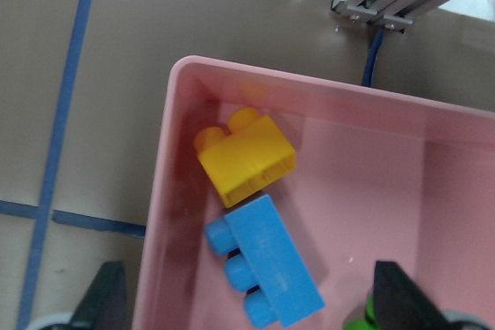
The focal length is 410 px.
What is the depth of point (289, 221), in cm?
34.0
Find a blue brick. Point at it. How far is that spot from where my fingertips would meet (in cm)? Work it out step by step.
Where the fingertips would meet: pixel (252, 267), depth ~ 16.0 cm
Blue brick: pixel (268, 263), depth ~ 30.2 cm
Forward = object depth - fingertip depth = 30.2 - 16.0 = 14.2 cm
Right of the fingertips ~ 2.3 cm
Down from the fingertips ~ 4.9 cm
Straight-line distance = sqrt(forward**2 + right**2 + down**2) = sqrt(14.2**2 + 2.3**2 + 4.9**2) = 15.2 cm
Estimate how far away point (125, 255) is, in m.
0.330
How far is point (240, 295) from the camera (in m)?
0.332
